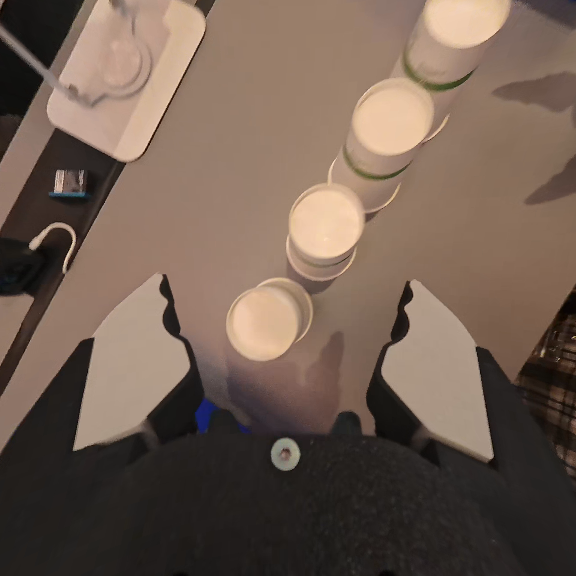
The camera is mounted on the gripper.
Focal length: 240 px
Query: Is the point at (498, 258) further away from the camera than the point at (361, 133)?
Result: Yes.
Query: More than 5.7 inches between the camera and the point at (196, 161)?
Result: Yes.
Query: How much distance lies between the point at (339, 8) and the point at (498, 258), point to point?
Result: Approximately 14.8 inches.
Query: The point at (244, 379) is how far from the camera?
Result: Approximately 12.7 inches.
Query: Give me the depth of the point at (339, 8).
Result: Approximately 12.3 inches.
